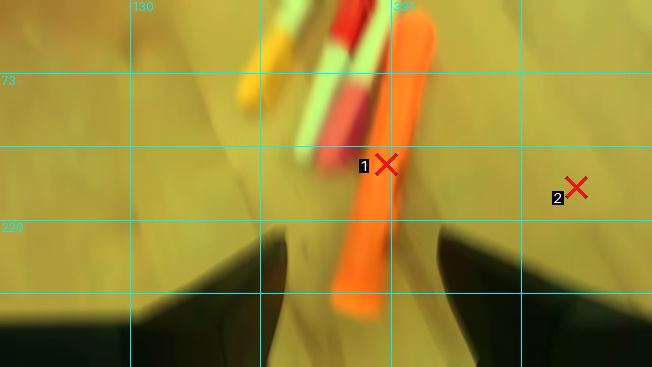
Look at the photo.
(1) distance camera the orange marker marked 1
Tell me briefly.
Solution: From the lens, the orange marker marked 1 is about 0.117 meters away.
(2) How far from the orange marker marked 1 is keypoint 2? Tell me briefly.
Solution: Going straight from keypoint 2 to the orange marker marked 1 covers 0.077 meters.
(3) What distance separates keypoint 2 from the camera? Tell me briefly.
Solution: The estimated depth of keypoint 2 from the camera is 0.127 meters.
